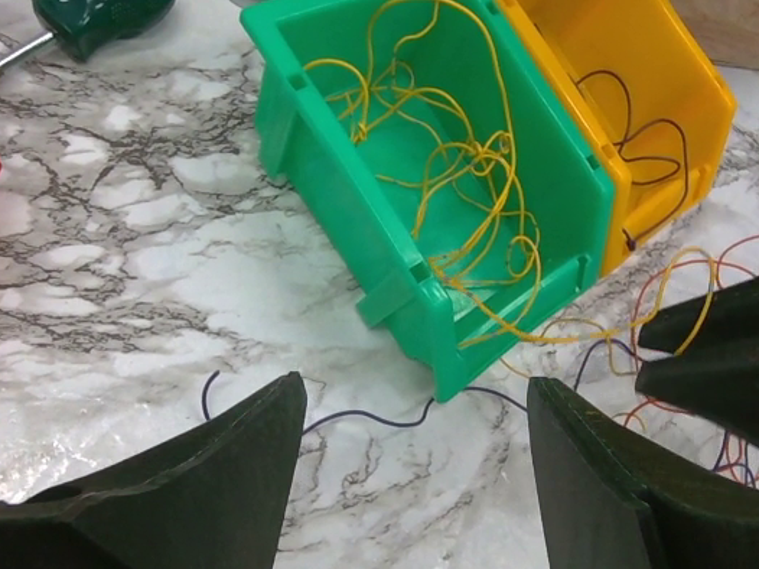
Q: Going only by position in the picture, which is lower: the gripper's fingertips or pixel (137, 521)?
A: pixel (137, 521)
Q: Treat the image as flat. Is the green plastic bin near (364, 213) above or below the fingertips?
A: above
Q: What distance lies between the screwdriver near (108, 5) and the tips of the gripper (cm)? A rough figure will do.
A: 24
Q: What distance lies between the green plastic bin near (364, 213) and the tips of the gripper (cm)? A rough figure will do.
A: 10
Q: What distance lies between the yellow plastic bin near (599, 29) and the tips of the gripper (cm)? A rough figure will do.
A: 31
